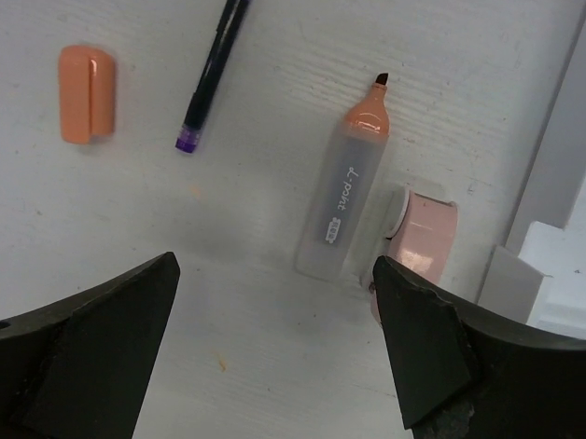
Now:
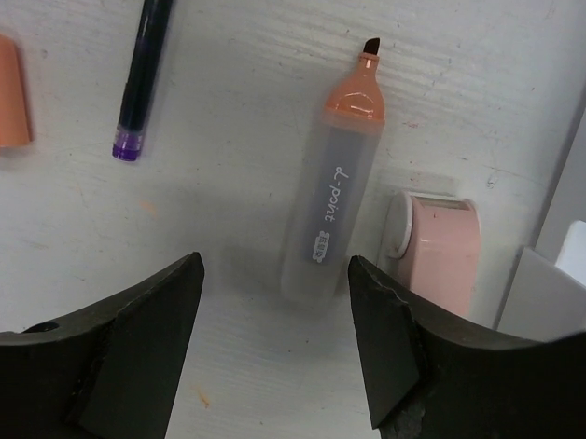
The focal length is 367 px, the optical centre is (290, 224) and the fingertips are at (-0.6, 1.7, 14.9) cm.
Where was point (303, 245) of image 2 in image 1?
[319, 228]
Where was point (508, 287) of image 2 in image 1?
[483, 278]
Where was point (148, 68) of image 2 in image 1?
[212, 83]
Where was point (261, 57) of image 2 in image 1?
[297, 81]
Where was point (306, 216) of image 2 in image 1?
[323, 206]
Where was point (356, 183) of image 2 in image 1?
[364, 181]
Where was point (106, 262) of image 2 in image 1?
[155, 235]
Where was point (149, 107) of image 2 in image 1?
[209, 112]
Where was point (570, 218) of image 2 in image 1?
[531, 218]
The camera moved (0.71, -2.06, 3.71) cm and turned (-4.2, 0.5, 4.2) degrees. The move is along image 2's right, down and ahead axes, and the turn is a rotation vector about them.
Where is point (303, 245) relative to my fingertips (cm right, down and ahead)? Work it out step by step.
In image 1: (319, 228)
Lens distortion: small
With the camera's turn undone = (319, 228) rotated by (4.2, -0.5, -4.2) degrees = (315, 199)
Shift in y = 199 - 245 = -46 px
Pixels from centre = 199 - 224 = -25 px
Depth = (focal length × move down - pixels from centre × move ahead) / shift = (367 × (-2.06) - (-25) × 3.71) / (-46) = (-756.02 - (-92.75)) / (-46) = -663.27 / (-46) = 14.4 cm
Right of the camera = (x - centre x) × depth / focal length = (303 - 290) × 14.4 / 367 = 0.5 cm
Down from the camera = (y - centre y) × depth / focal length = (245 - 224) × 14.4 / 367 = 0.8 cm
Offset = (right, down, depth) - fingertips = (0.5, 0.8, 14.4) - (-0.6, 1.7, 14.9) = (1.1, -0.9, -0.5) cm
Is that point where the fingertips would close? yes
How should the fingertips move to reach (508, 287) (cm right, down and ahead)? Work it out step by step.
In image 1: (483, 278)
Lens distortion: small
With the camera's turn undone = (483, 278) rotated by (4.2, -0.5, -4.2) degrees = (480, 237)
Shift in y = 237 - 287 = -50 px
Pixels from centre = 237 - 224 = 13 px
Depth = (focal length × move down - pixels from centre × move ahead) / shift = (367 × (-2.06) - 13 × 3.71) / (-50) = (-756.02 - 48.23) / (-50) = -804.25 / (-50) = 16.1 cm
Right of the camera = (x - centre x) × depth / focal length = (508 - 290) × 16.1 / 367 = 9.6 cm
Down from the camera = (y - centre y) × depth / focal length = (287 - 224) × 16.1 / 367 = 2.8 cm
Offset = (right, down, depth) - fingertips = (9.6, 2.8, 16.1) - (-0.6, 1.7, 14.9) = (10.2, 1.1, 1.2) cm
Is that point where the fingertips would close? no
